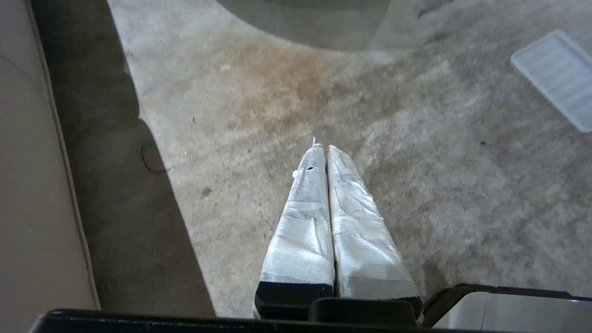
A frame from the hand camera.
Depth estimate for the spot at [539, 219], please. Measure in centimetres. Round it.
It's 67 centimetres away.

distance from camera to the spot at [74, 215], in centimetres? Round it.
Roughly 51 centimetres.

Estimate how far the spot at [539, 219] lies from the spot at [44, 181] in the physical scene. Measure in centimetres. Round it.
Close to 97 centimetres.

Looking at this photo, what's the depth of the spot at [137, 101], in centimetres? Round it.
77 centimetres.

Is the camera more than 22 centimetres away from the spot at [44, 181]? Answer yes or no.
Yes

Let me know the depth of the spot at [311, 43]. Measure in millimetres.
That's 827 millimetres.

